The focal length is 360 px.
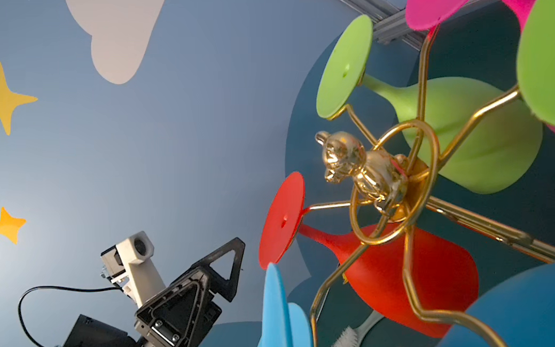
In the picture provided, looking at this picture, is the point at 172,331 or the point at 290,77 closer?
the point at 172,331

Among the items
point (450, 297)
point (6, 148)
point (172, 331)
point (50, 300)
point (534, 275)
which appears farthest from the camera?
point (50, 300)

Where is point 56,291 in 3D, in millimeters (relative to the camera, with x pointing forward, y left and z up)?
(696, 427, -215)

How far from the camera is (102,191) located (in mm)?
698

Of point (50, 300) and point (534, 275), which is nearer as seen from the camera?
point (534, 275)

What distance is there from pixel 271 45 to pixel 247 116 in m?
0.142

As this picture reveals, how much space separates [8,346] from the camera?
68.5cm

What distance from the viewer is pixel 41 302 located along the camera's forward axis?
69.2cm

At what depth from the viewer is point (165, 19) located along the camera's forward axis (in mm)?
695

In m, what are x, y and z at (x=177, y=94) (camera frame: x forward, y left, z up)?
(0.715, 0.194, 0.144)

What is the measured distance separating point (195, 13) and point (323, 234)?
565mm

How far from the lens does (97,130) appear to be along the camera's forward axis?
685 mm

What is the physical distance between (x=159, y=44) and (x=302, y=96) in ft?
0.979

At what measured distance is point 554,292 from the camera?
108 millimetres

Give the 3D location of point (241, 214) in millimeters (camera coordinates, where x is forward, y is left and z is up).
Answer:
(778, 76, -84)

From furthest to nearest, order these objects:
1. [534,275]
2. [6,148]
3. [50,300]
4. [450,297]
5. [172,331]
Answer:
1. [50,300]
2. [6,148]
3. [172,331]
4. [450,297]
5. [534,275]

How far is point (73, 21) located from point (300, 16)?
423 mm

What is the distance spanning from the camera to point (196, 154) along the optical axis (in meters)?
0.738

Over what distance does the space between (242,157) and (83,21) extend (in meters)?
0.362

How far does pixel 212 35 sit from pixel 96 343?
54.4cm

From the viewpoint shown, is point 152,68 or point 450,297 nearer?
point 450,297

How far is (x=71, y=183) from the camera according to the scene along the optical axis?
68.3 cm

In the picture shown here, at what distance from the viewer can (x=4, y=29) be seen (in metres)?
0.630
